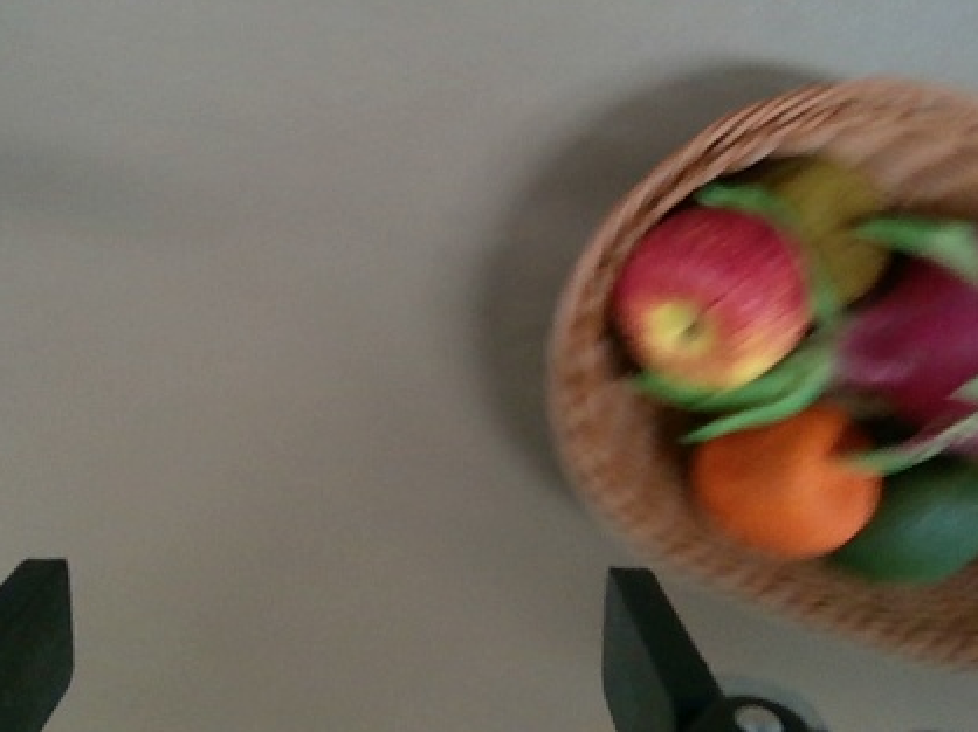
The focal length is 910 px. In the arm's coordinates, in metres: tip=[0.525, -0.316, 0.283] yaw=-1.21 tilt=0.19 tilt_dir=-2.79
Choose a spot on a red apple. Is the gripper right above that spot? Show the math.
Red apple: at (712, 291)
Going straight down, the gripper lands at: (374, 244)
Error right in the image ≈ 0.131 m
Error up in the image ≈ 0.003 m
Image right, in the arm's axes = (cos(yaw), sin(yaw)) = (cos(-1.21), sin(-1.21)) = (0.353, -0.936)
Image up, in the arm's axes = (-sin(yaw), cos(yaw)) = (0.936, 0.353)
Move = error right × image right + error up × image up = 0.131 × (0.353, -0.936) + 0.003 × (0.936, 0.353) = (0.049, -0.122) m
Target = tip + move = (0.525, -0.316) + (0.049, -0.122) = (0.574, -0.438) m
Length of the move = √(0.049² + (-0.122)²) = 0.131 m
Lined up (within 0.02 m)? 0.131 ≥ 0.02, so no
